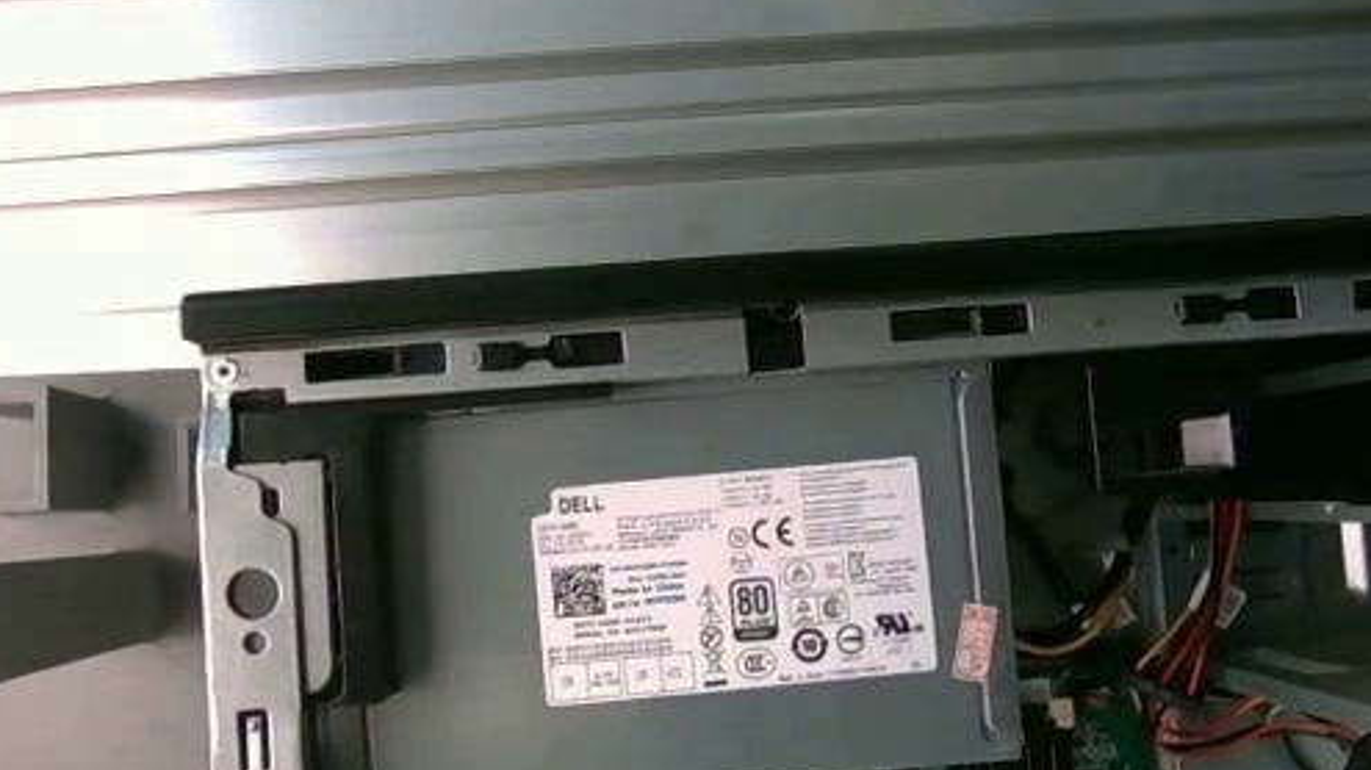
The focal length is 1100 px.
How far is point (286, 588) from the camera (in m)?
0.201
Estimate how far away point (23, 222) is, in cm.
37.8
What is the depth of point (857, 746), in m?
0.215
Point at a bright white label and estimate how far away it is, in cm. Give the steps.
Position in the image: (746, 580)
Edges: (537, 598), (926, 565)
Size in pixels = √((926 − 537)² + (598 − 565)²) = 390 px
Physical size ≈ 7.7 cm
Depth = focal length × physical size / size in pixels = 1100 × 7.7 / 390 = 21.7 cm
